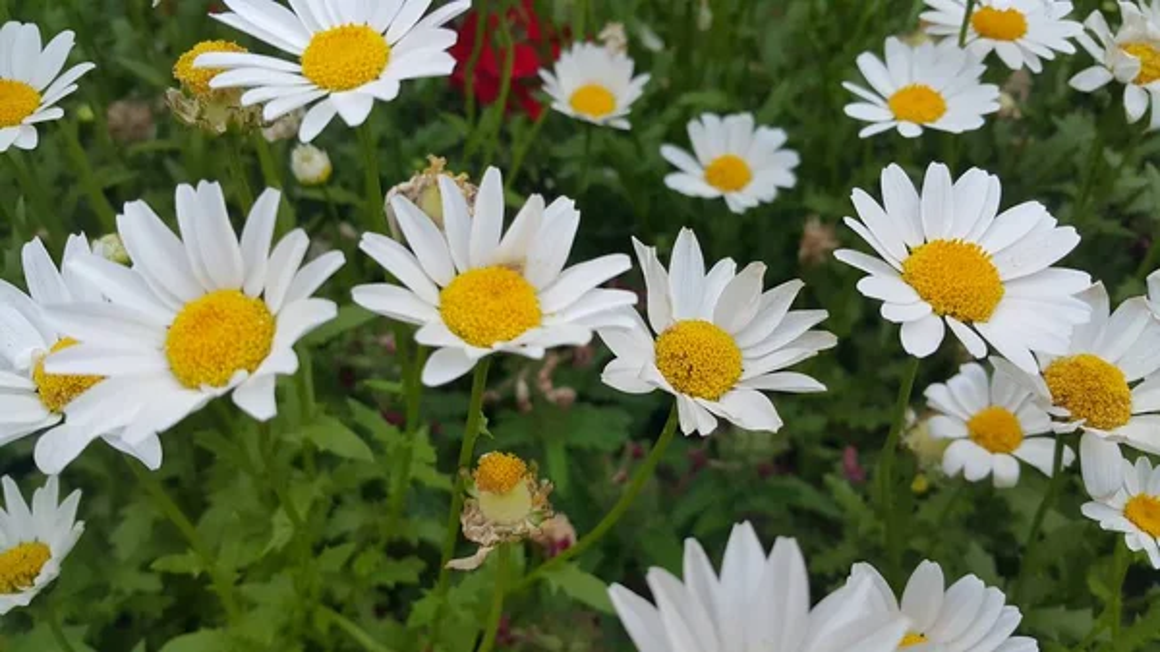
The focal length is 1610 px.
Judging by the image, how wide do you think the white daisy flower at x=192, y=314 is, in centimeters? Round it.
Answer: 5 cm
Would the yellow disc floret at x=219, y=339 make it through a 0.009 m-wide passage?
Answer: no
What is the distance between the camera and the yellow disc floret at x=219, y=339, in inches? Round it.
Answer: 11 in
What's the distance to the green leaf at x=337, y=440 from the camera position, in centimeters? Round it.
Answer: 36 cm
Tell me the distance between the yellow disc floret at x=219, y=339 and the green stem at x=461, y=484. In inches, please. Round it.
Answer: 2 in
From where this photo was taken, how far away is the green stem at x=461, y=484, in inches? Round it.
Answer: 12 in
